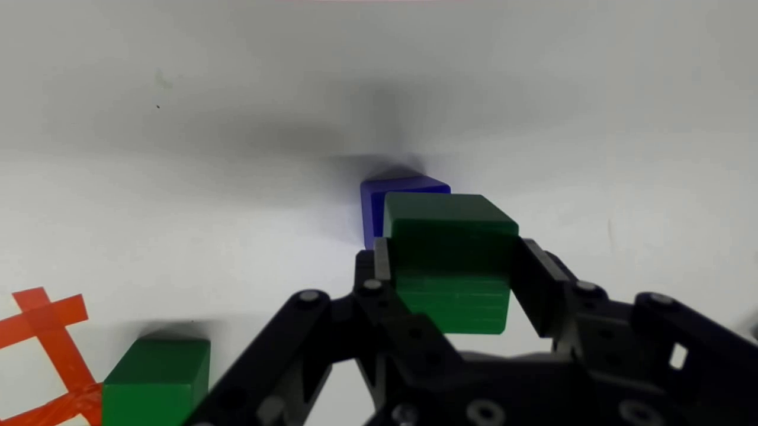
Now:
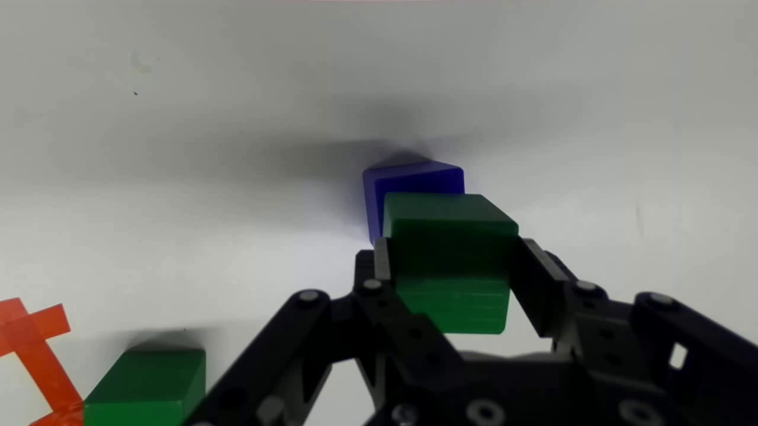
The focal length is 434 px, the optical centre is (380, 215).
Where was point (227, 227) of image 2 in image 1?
[234, 229]
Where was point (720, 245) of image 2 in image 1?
[686, 260]
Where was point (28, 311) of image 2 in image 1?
[50, 300]
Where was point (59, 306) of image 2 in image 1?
[79, 296]
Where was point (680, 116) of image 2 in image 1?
[652, 141]
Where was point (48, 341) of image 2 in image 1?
[68, 327]
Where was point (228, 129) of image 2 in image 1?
[239, 141]
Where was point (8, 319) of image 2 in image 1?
[32, 307]
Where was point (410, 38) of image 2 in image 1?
[406, 64]
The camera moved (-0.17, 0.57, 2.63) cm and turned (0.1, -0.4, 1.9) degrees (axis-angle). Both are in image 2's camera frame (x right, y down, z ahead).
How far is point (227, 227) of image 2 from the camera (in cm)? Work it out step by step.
Same point in image 1: (234, 229)
Lens distortion: small
Without the rotation = (234, 229) rotated by (-0.1, 0.4, -1.9) degrees = (238, 234)
Disparity in x = 238 - 227 = 11 px
Pixels from centre = 238 - 380 = -142 px
Depth = (focal length * move right - pixels from centre * move ahead) / disparity = (434 * (-0.17) - (-142) * 2.63) / 11 = (-73.78 - (-373.46)) / 11 = 299.68 / 11 = 27.2 cm
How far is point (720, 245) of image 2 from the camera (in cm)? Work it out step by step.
Same point in image 1: (686, 260)
Lens distortion: small
Without the rotation = (686, 260) rotated by (-0.1, 0.4, -1.9) degrees = (692, 251)
Disparity in x = 692 - 720 = -28 px
Pixels from centre = 692 - 380 = 312 px
Depth = (focal length * move right - pixels from centre * move ahead) / disparity = (434 * (-0.17) - 312 * 2.63) / (-28) = (-73.78 - 820.56) / (-28) = -894.34 / (-28) = 31.9 cm
